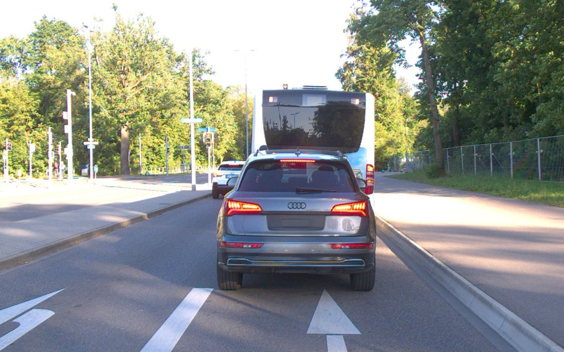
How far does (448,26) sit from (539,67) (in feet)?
42.7

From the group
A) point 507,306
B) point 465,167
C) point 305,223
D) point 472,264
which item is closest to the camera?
point 507,306

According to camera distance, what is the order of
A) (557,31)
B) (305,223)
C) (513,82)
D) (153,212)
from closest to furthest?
(305,223), (153,212), (557,31), (513,82)

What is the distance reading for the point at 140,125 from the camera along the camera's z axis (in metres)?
68.7

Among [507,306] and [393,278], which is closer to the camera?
[507,306]

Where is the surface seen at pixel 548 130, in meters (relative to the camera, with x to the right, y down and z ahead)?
(12.12, -1.95, 27.90)

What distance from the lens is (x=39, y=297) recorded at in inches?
284

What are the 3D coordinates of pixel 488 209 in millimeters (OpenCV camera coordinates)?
(5381, 839, 16057)

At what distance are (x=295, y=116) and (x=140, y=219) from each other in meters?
5.88

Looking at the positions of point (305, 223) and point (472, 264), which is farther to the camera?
point (472, 264)

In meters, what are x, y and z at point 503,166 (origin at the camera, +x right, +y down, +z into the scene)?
(12.18, -0.48, 33.80)

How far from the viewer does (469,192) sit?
24.1m

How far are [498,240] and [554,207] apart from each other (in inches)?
268

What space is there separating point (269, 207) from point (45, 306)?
2520 millimetres

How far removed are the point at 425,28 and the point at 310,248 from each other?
3312cm

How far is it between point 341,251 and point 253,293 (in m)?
1.05

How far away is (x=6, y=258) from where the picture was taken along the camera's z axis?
30.7 ft

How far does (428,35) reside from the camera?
39.3 m

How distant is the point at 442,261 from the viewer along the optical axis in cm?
857

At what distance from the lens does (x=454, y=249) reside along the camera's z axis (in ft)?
31.2

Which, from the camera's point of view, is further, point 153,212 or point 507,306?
point 153,212

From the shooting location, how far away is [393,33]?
3725 cm

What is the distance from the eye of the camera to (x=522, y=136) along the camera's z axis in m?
33.3
